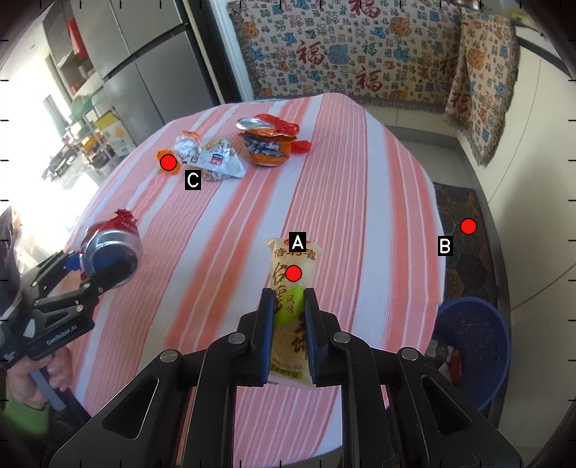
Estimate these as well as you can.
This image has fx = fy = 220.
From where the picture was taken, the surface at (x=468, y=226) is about sixty-five centimetres away.
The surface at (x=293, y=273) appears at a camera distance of thirteen centimetres.
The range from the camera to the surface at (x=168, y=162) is thirty-two centimetres.
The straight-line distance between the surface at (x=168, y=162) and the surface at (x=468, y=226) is ninety-eight centimetres.
